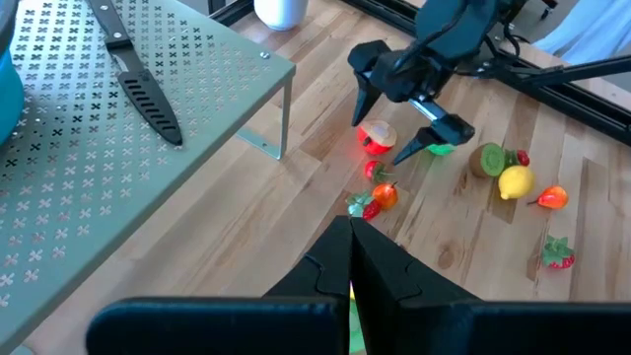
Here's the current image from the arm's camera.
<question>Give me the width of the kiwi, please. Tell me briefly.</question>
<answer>The kiwi: about 4.9 centimetres.</answer>
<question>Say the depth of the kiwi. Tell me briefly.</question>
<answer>44.5 centimetres, roughly.</answer>
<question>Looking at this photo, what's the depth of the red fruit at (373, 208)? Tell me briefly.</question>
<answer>Maybe 38.3 centimetres.</answer>
